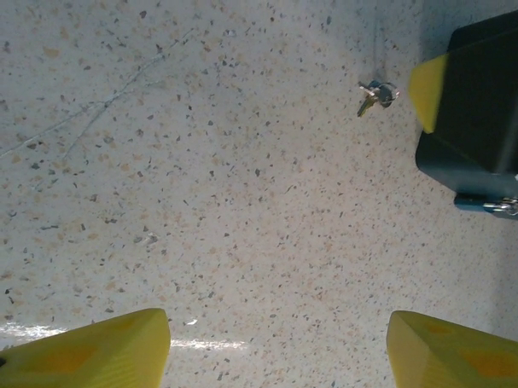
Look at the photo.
the padlock near column 507, row 205 ahead of fingertips along the tool axis: 7.1 inches.
TCP lateral offset to the padlock near column 507, row 205: Right: 7.5 inches.
